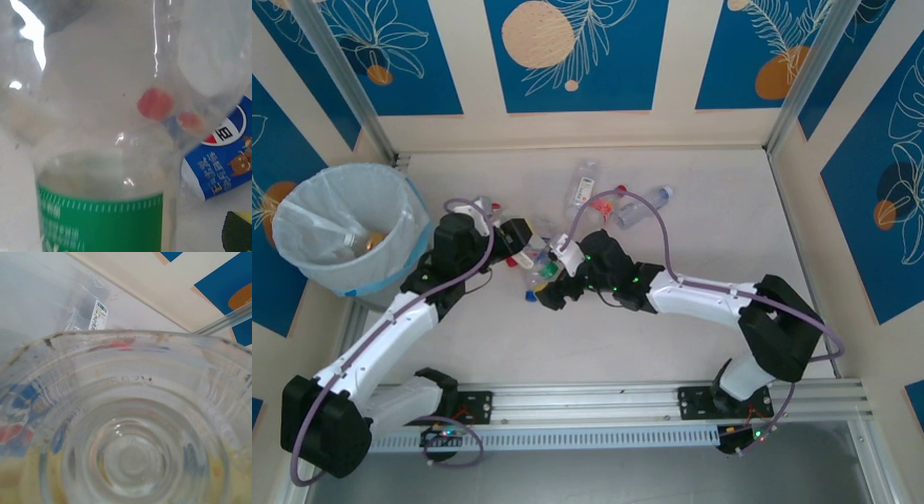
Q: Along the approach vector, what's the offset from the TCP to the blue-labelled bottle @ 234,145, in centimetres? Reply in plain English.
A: The along-axis distance from the fingertips to the blue-labelled bottle @ 234,145 works out to 10.6 cm.
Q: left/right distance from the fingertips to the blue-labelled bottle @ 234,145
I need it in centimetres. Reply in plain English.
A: The left/right displacement of the blue-labelled bottle @ 234,145 relative to the tool tip is 10.7 cm right.
